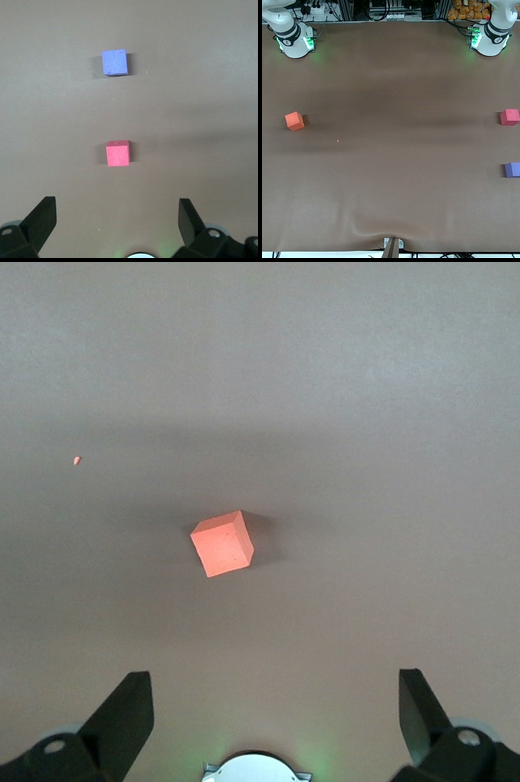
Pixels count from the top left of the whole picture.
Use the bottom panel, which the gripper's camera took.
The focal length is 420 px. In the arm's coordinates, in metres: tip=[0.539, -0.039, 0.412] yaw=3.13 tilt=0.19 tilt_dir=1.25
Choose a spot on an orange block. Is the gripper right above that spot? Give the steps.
Orange block: at (222, 542)
Going straight down, the gripper lands at: (309, 478)
Offset right in the picture ≈ -0.108 m
Offset up in the picture ≈ -0.071 m
Picture right, in the arm's axes = (cos(yaw), sin(yaw)) = (cos(3.13), sin(3.13)) = (-1.000, 0.012)
Picture up, in the arm's axes = (-sin(yaw), cos(yaw)) = (-0.012, -1.000)
Move = offset right × picture right + offset up × picture up = -0.108 × (-1.000, 0.012) + (-0.071) × (-0.012, -1.000) = (0.109, 0.070) m
Target = tip + move = (0.539, -0.039) + (0.109, 0.070) = (0.648, 0.031) m
Length of the move = √(0.109² + 0.070²) = 0.130 m
Lined up (within 0.02 m)? 0.130 ≥ 0.02, so no
